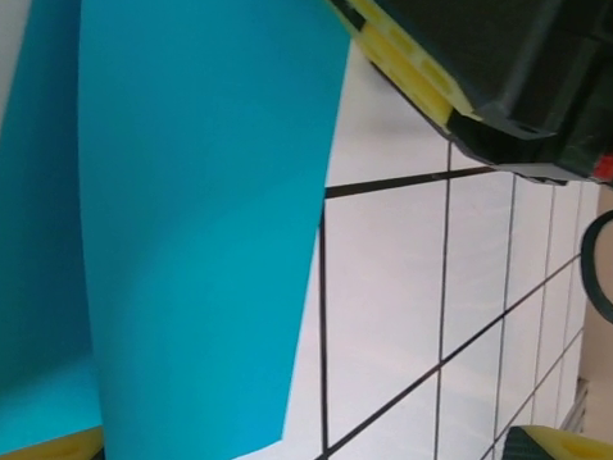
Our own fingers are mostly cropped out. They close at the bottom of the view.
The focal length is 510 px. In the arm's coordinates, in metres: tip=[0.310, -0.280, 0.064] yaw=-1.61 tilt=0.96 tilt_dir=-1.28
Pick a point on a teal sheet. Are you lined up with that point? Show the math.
Teal sheet: at (212, 54)
Spot straight below the gripper: (151, 376)
Gap right in the image ≈ 0.023 m
Gap up in the image ≈ 0.079 m
Image right, in the arm's axes = (cos(yaw), sin(yaw)) = (cos(-1.61), sin(-1.61)) = (-0.039, -0.999)
Image up, in the arm's axes = (-sin(yaw), cos(yaw)) = (0.999, -0.039)
Move = gap right * image right + gap up * image up = 0.023 * (-0.039, -0.999) + 0.079 * (0.999, -0.039) = (0.078, -0.026) m
New position = tip + move = (0.310, -0.280) + (0.078, -0.026) = (0.388, -0.306) m
Distance to move = sqrt(0.078^2 + (-0.026)^2) = 0.082 m
Lined up (within 0.02 m)? 0.082 >= 0.02, so no
